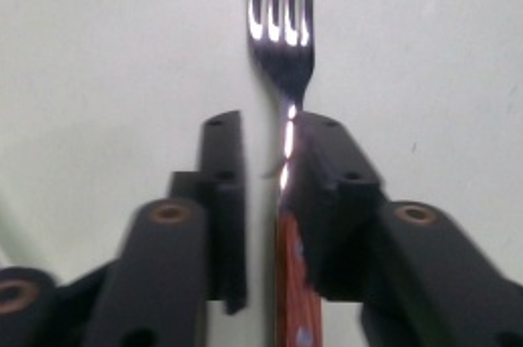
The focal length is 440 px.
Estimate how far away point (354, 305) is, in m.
0.149
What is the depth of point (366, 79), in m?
0.159
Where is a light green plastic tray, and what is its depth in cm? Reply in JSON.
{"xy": [51, 61], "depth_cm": 13.2}
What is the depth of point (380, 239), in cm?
7.9
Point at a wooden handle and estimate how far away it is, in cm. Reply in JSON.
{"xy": [299, 305], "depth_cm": 12.4}
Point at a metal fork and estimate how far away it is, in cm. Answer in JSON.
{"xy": [281, 33], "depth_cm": 15.2}
